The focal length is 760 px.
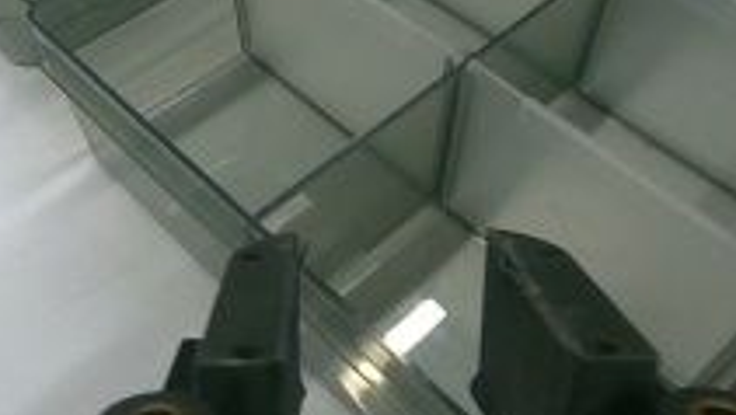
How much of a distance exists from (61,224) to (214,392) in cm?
10.4

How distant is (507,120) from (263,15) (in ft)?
0.221

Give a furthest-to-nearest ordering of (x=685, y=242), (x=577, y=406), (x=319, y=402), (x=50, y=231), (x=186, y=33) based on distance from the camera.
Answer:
(x=186, y=33)
(x=50, y=231)
(x=319, y=402)
(x=685, y=242)
(x=577, y=406)

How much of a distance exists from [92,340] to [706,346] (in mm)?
112

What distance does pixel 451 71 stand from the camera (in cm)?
12.9

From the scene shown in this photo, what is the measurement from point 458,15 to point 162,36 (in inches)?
2.97

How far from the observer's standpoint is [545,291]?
0.274 feet

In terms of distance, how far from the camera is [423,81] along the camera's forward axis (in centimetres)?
14.3

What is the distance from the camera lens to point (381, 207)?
144 mm

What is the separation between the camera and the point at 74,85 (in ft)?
0.433

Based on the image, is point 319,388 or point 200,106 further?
point 200,106

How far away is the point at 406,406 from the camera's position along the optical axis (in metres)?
0.101

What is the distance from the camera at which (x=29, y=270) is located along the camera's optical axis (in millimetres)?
153

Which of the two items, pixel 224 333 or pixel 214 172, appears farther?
pixel 214 172

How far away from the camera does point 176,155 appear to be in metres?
0.116

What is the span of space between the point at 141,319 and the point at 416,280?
56 mm

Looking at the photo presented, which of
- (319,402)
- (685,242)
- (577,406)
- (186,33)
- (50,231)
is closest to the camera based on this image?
(577,406)

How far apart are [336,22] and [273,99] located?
0.109 ft

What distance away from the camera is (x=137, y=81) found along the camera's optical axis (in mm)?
180

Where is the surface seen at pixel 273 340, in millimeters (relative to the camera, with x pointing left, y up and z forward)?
(9, -13, 74)

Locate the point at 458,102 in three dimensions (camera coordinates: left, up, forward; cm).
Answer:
(-1.6, 1.9, 13.8)

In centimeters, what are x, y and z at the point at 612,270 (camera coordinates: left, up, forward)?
(-4.3, -1.1, 13.5)

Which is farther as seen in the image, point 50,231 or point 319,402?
point 50,231
